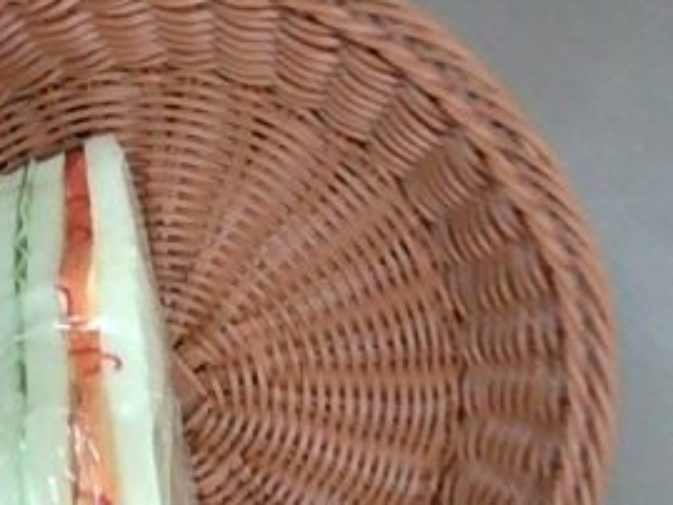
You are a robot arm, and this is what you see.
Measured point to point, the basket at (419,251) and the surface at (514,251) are 4.1 cm apart.
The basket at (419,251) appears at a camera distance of 34.9 cm.
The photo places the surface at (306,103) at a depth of 33.7 cm.
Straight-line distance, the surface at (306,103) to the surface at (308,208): 3.5 cm.
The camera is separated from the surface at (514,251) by 31.8 cm.
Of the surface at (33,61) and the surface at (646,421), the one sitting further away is the surface at (646,421).
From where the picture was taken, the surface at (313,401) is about 34.5 cm away.
